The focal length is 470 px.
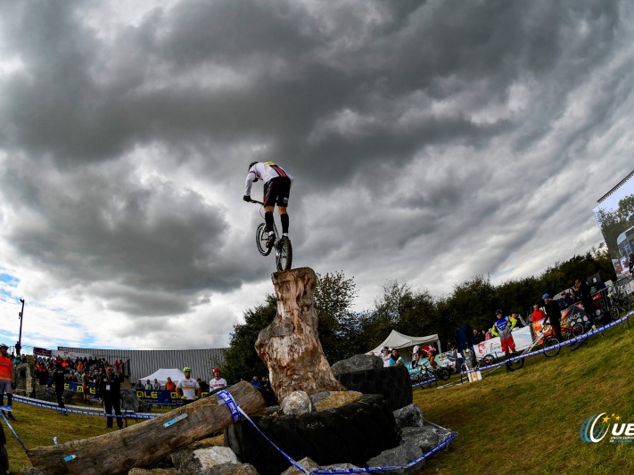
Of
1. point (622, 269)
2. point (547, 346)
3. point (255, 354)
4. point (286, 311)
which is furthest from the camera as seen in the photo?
point (255, 354)

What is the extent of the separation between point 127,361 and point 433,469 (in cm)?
4573

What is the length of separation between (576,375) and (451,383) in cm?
827

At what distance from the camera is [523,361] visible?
555 inches

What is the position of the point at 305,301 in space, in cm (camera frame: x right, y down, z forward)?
(-23, 129, 940)

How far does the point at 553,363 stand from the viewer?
11.6m

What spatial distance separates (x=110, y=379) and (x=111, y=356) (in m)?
36.3

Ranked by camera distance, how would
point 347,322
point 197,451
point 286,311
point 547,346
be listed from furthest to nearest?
point 347,322, point 547,346, point 286,311, point 197,451

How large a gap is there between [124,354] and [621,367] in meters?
49.2

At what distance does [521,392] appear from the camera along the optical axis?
9.57 metres

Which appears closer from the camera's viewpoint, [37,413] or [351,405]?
[351,405]

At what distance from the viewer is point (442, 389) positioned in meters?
14.6

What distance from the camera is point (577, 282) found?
1389 cm

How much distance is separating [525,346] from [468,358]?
310 centimetres

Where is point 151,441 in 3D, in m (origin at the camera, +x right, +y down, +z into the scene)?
(-2.22, 2.74, 6.36)

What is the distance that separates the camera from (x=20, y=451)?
898 centimetres

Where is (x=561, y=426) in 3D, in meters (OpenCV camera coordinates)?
(3.39, 2.63, 6.47)

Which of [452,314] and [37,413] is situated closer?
[37,413]

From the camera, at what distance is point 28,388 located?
22704mm

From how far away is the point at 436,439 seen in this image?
23.5ft

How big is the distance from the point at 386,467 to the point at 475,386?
745cm

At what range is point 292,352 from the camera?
884cm
